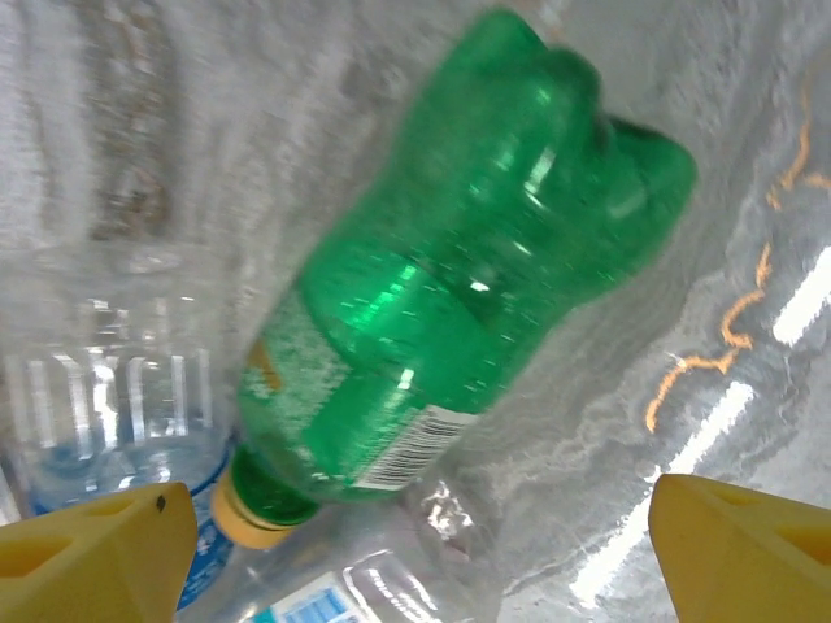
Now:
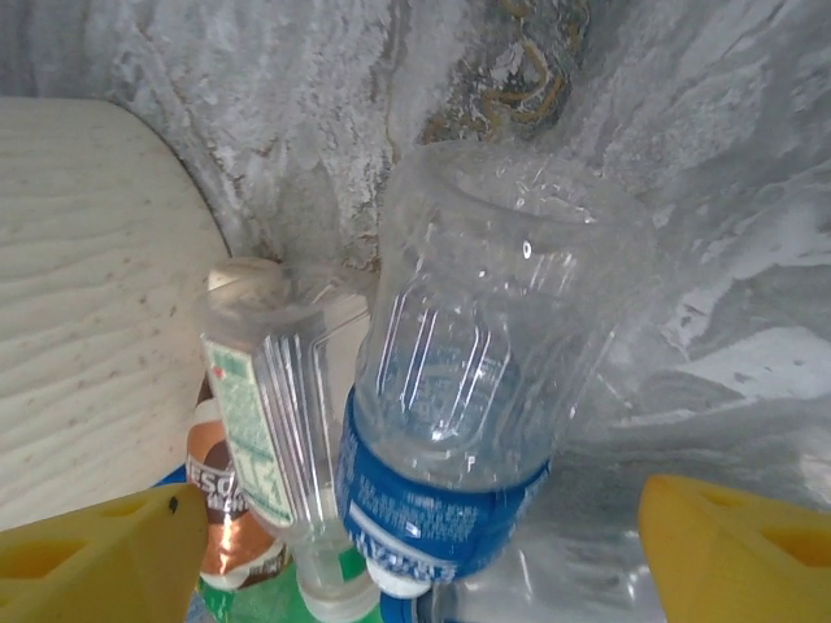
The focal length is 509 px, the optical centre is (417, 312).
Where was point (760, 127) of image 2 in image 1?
[275, 196]
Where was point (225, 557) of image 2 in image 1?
out of view
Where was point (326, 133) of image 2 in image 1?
[21, 261]
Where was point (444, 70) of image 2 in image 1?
[87, 195]
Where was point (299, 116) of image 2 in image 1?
out of view
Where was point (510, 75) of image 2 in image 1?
[132, 192]
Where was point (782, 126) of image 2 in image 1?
[285, 193]
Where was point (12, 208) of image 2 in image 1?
out of view
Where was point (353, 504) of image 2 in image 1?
hidden
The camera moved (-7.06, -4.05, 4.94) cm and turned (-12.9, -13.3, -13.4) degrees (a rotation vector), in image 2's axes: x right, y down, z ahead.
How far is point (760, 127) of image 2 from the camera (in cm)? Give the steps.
Same point in image 1: (275, 196)
Lens distortion: small
Corrected for the turn = (275, 196) rotated by (12.9, 13.3, 13.4) degrees = (435, 55)
Parallax in x = 435 − 760 = -325 px
Pixels from centre = 435 − 417 = 18 px
Depth = (focal length × move right − pixels from centre × move ahead) / parallax = (509 × (-7.06) − 18 × 4.94) / (-325) = (-3593.54 − 88.92) / (-325) = -3682.46 / (-325) = 11.3 cm
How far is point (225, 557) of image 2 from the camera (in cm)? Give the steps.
Same point in image 1: out of view, so can't triangulate
Depth ≈ 24.2 cm
